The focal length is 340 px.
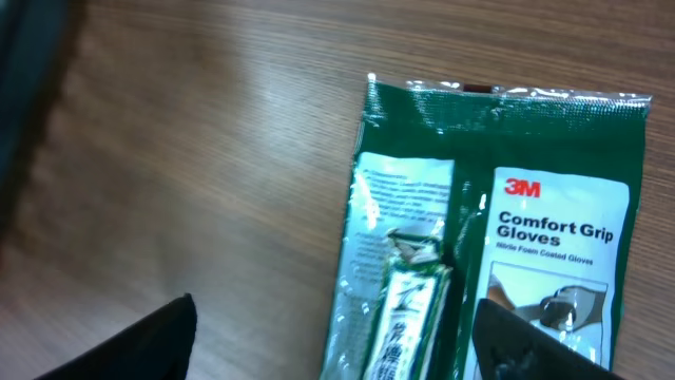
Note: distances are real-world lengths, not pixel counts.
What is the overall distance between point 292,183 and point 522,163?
128 mm

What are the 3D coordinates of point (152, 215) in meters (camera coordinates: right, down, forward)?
(-0.128, 0.019, 0.240)

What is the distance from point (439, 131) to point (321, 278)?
0.108m

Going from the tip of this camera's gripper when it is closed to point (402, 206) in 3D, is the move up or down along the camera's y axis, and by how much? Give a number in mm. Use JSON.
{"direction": "up", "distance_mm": 25}

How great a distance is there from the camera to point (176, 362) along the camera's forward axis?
83 mm

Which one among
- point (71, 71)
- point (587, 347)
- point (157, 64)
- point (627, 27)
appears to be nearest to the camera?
point (587, 347)

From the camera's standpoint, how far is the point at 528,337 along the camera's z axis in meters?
0.070

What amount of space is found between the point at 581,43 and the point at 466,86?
60mm

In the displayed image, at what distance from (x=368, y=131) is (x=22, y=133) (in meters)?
0.298

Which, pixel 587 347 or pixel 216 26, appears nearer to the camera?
pixel 587 347

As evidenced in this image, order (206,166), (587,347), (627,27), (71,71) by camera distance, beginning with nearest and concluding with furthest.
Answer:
(587,347) < (627,27) < (206,166) < (71,71)

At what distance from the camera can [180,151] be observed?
0.786 feet

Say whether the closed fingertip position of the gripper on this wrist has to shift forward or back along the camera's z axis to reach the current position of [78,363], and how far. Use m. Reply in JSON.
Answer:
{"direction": "back", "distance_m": 0.036}

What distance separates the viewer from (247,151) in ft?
0.737

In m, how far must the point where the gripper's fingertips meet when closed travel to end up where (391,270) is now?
0.084

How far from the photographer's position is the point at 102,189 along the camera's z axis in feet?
0.838

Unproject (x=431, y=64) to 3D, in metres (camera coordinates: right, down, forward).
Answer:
(0.057, -0.072, 0.198)

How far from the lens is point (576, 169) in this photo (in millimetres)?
165

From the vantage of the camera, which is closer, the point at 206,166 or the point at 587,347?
the point at 587,347

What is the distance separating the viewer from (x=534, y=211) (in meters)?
0.164

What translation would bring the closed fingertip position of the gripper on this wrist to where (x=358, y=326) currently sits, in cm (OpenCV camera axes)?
(1.3, 3.9, 8.8)

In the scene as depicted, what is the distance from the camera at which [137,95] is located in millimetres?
256

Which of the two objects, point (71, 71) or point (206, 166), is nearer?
point (206, 166)

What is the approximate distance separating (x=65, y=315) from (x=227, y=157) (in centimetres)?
17.3

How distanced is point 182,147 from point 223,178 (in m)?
0.041

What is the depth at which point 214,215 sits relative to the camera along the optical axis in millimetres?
226

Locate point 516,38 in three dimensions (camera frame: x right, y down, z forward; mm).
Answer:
(100, -83, 186)
